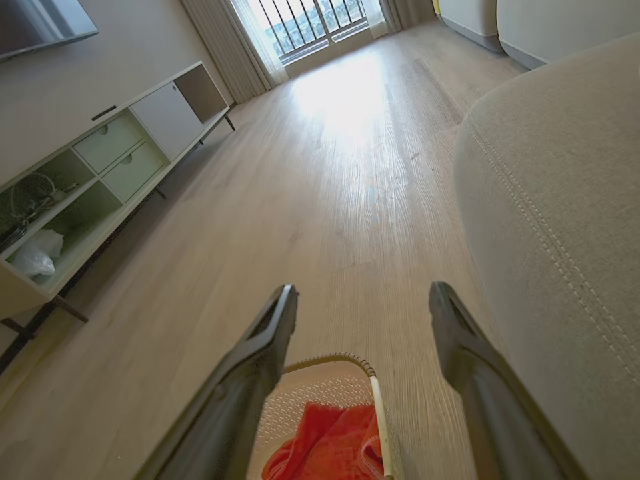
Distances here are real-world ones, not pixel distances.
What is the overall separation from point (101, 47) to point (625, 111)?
2.592 metres

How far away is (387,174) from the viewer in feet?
3.504

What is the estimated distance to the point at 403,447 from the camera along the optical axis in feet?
1.532

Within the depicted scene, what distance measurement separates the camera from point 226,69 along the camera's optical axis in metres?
3.196

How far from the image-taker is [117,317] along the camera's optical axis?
1200 mm

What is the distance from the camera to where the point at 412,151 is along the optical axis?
111.4 centimetres

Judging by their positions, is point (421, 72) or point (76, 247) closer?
point (76, 247)

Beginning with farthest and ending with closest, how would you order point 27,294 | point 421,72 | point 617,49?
point 421,72, point 27,294, point 617,49

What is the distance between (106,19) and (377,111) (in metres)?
1.860

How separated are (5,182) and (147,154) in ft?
2.064

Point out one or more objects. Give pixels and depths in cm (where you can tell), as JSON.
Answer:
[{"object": "bright balcony window", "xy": [307, 23]}, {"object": "seat", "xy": [634, 253], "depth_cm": 16.2}, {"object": "low white TV cabinet", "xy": [68, 194], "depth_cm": 140.6}]

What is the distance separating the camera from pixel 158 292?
119.1 cm

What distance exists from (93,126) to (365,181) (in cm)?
116.0

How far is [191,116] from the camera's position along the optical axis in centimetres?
206.7

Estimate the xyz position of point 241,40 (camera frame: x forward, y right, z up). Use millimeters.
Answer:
(3036, -708, 1805)

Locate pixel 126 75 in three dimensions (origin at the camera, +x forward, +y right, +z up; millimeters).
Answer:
(2163, -1202, 1027)

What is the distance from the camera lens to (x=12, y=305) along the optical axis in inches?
46.29

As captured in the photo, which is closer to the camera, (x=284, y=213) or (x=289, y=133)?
(x=284, y=213)
